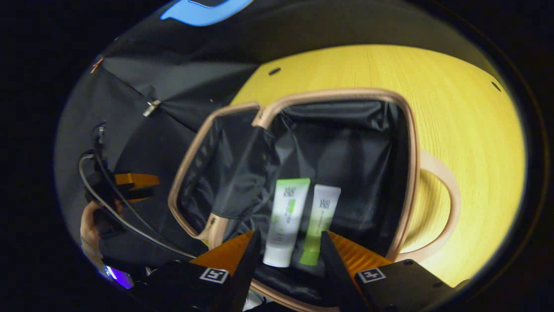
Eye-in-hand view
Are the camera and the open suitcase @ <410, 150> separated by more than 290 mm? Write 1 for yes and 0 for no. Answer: 0
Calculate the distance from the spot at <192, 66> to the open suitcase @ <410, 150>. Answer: That's roughly 812 mm.
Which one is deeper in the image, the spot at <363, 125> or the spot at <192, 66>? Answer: That's the spot at <192, 66>.
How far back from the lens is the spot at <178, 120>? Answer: Close to 657 mm.
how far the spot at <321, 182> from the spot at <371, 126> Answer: Close to 119 mm.
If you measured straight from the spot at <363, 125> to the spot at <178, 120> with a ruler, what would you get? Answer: It comes to 774 mm.
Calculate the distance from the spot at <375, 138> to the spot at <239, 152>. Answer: Roughly 206 mm.
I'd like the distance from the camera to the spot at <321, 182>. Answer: Approximately 221 mm.
